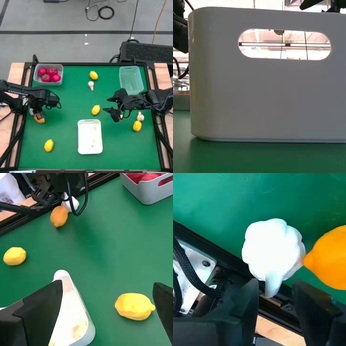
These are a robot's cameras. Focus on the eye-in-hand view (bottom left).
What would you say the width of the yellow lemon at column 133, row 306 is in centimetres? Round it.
about 6 centimeters
